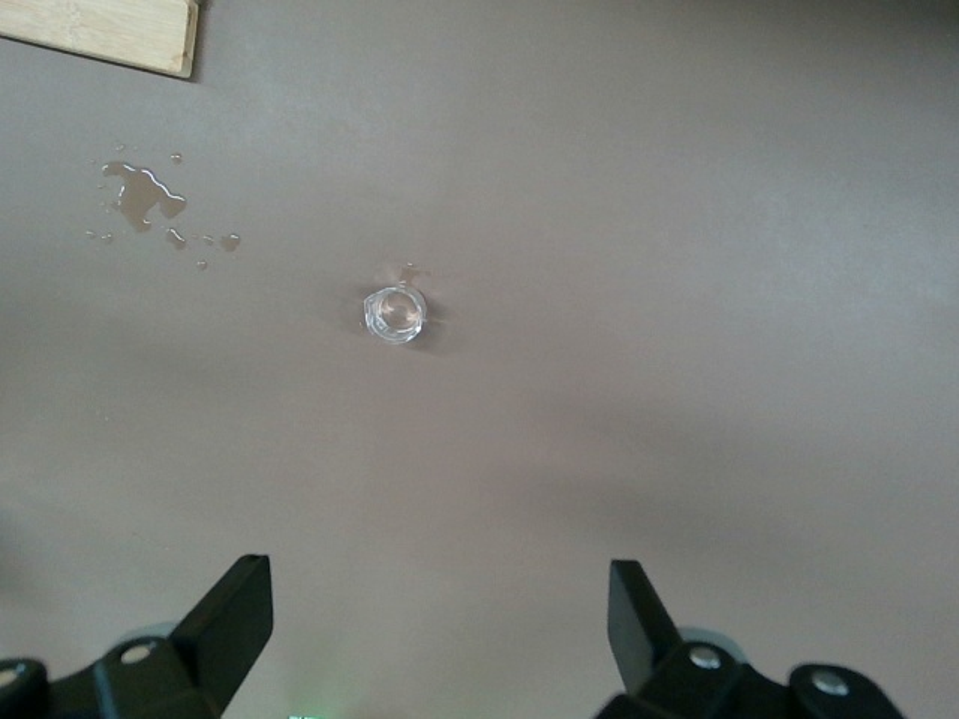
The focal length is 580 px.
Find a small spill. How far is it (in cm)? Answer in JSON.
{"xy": [141, 190], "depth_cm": 52.9}
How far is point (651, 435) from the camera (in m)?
0.578
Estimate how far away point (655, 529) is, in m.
0.600
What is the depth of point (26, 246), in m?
0.540
